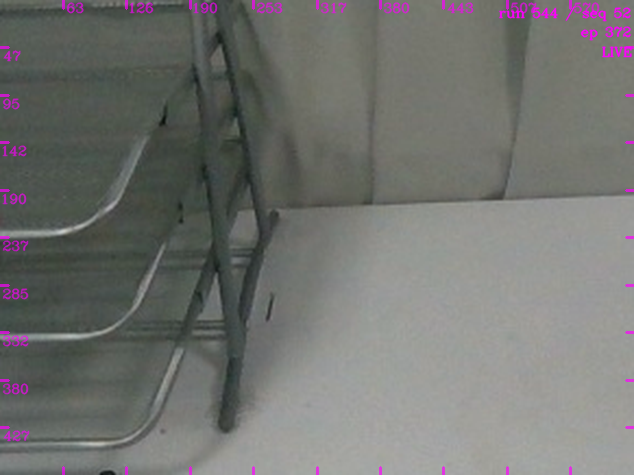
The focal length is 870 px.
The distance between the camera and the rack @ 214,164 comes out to 52.3 centimeters.
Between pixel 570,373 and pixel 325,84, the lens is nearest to pixel 570,373.
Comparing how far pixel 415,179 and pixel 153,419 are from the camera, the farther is pixel 415,179.
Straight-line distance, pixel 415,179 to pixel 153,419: 36.9 centimeters.
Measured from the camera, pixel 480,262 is 67.0 centimeters away.
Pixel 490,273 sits 65.3 centimeters from the camera.
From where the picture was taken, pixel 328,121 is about 72.2 centimeters away.
